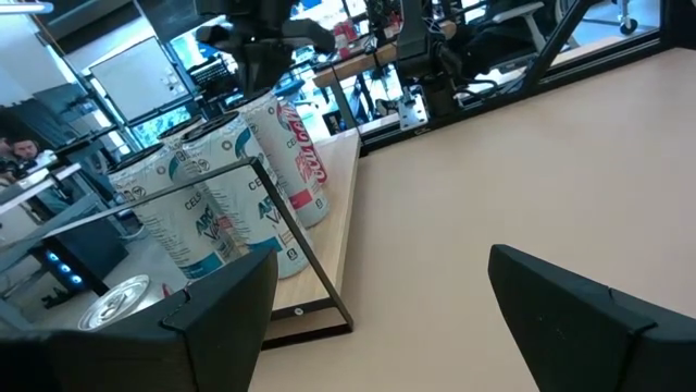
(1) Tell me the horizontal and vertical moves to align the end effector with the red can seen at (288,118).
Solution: 3.3 in to the left, 0.2 in up
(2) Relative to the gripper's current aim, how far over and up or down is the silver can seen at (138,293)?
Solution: 6.8 in to the left, 4.1 in down
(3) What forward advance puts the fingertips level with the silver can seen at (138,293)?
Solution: 5.1 in
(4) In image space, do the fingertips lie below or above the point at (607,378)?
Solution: above
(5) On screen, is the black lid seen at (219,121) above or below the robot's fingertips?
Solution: above
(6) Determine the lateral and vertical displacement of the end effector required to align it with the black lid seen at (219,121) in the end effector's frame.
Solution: 4.9 in to the left, 0.6 in up
